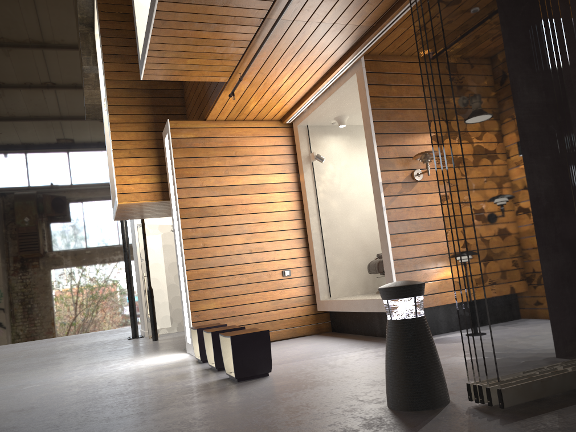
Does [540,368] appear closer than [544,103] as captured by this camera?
Yes

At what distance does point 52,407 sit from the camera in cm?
406

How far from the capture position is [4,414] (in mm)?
4028

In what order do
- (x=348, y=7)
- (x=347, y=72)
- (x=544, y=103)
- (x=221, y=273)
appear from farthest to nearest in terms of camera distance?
(x=221, y=273) → (x=347, y=72) → (x=348, y=7) → (x=544, y=103)

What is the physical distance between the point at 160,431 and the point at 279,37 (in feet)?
11.8

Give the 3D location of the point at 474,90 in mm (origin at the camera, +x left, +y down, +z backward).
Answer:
(-981, -658, -2688)

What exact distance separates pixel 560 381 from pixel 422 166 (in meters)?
3.24

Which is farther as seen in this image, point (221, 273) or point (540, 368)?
point (221, 273)

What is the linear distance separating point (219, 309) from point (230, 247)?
830 mm

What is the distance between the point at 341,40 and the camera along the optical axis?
5074 mm

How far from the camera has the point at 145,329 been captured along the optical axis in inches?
419

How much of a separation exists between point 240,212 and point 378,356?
9.94 feet

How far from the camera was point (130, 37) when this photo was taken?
26.0 ft

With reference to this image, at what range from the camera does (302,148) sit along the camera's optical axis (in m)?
7.11

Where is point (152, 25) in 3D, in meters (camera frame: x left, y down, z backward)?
(1.15, -1.61, -4.36)

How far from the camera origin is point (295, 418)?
2813 mm

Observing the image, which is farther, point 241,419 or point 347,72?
point 347,72

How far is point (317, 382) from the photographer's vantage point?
3740 mm

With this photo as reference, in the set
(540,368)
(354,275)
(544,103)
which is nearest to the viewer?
(540,368)

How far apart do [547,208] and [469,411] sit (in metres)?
1.16

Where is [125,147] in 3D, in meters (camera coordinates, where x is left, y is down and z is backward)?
(2.43, -1.02, -7.59)

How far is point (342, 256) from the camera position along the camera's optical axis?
7052mm

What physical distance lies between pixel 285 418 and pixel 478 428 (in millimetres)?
1081
